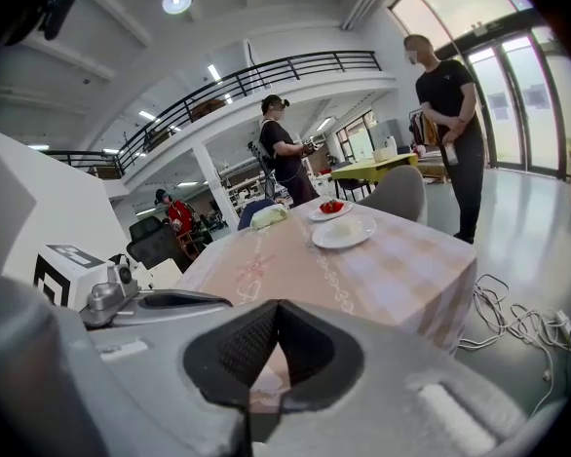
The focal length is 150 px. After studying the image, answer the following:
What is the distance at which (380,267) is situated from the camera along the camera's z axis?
0.201 metres

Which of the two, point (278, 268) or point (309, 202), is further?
point (309, 202)

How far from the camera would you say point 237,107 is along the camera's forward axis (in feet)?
7.921

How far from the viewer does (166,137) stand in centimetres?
259.8

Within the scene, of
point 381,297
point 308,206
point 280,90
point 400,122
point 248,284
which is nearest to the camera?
point 381,297

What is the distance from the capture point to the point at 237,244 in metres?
0.567

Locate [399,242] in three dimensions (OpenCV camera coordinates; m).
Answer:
(0.205, 0.025, 0.228)

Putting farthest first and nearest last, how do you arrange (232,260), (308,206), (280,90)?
(280,90), (308,206), (232,260)

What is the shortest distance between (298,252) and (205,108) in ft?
13.428

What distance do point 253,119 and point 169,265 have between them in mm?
3099

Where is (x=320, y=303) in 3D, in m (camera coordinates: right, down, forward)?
(0.048, 0.104, 0.190)

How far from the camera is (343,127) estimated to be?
15.422 ft

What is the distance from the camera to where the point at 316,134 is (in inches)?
198.71

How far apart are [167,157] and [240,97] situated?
216.1cm

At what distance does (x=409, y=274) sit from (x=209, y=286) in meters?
0.404

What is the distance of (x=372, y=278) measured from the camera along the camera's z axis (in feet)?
0.627

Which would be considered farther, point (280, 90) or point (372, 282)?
point (280, 90)

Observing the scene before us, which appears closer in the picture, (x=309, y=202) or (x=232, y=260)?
(x=232, y=260)

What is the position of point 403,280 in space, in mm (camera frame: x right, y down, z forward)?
(158, 69, 162)

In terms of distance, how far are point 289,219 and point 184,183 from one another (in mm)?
5087

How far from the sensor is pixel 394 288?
0.160 meters

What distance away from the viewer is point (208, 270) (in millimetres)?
431

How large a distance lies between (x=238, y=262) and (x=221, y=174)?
3185mm
